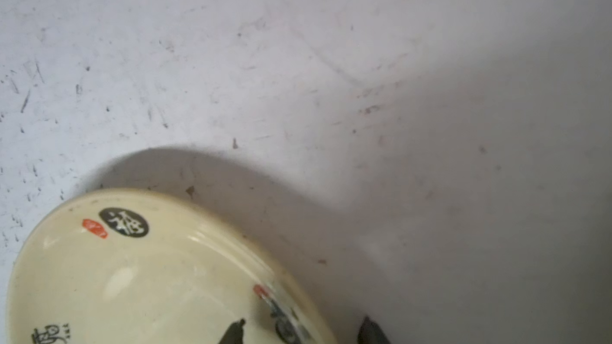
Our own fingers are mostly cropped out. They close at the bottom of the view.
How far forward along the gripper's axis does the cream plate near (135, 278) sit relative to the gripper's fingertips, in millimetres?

19 mm in the pointing direction.

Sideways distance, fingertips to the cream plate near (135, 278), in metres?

0.061 m left or so.

